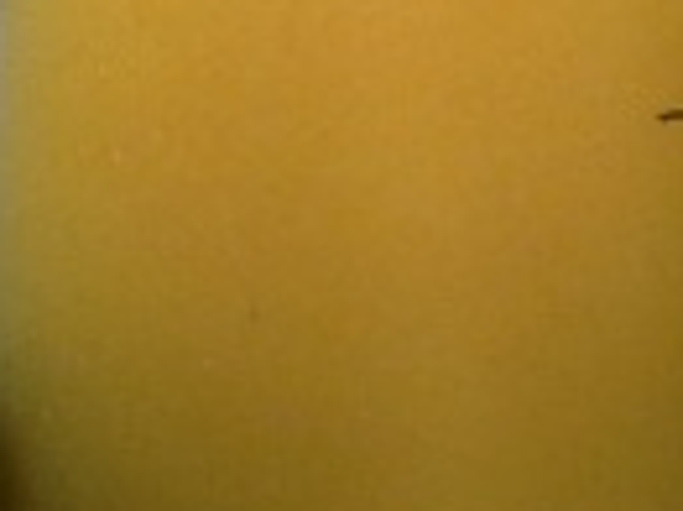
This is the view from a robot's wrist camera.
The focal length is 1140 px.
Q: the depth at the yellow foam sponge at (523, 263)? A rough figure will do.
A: 6 cm
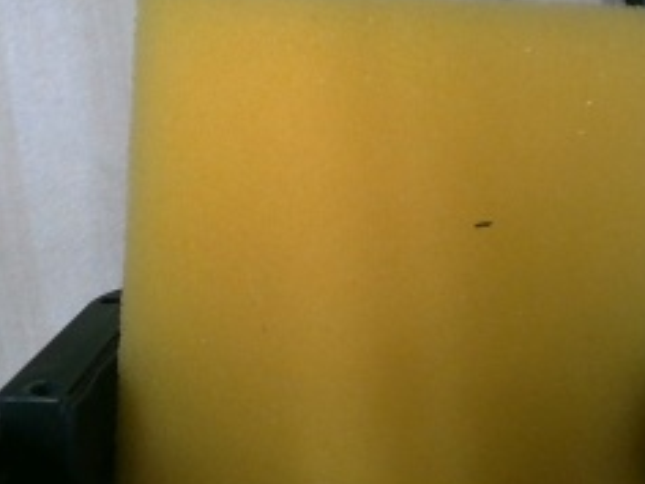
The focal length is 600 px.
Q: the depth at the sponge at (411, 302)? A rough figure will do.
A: 6 cm
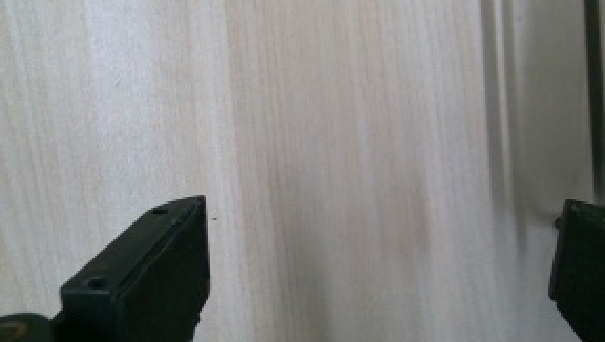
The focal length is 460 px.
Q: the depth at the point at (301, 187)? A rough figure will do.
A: 14 cm
